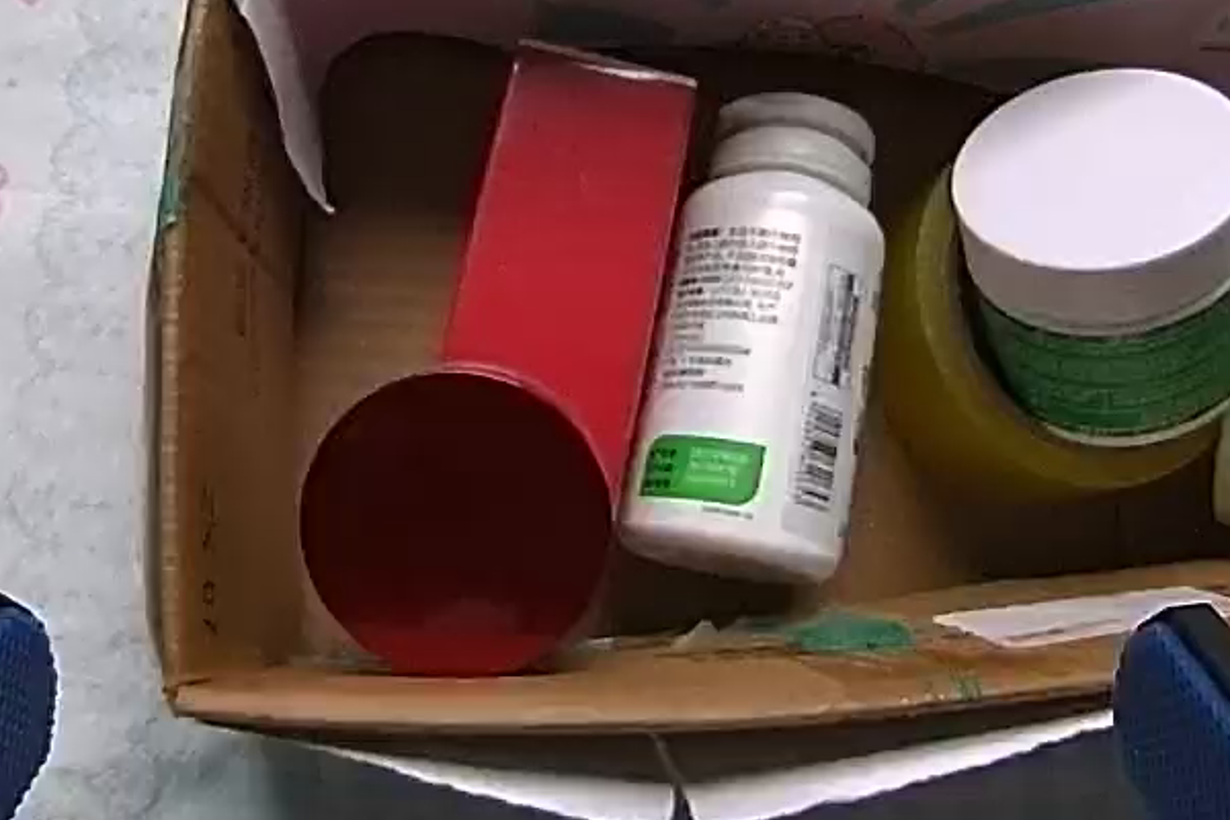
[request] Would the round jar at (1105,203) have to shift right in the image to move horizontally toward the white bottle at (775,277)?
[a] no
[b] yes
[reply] [a] no
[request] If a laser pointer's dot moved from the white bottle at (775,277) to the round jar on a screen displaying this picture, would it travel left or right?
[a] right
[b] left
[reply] [a] right
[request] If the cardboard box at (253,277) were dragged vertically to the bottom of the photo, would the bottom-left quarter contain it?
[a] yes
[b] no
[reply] [a] yes
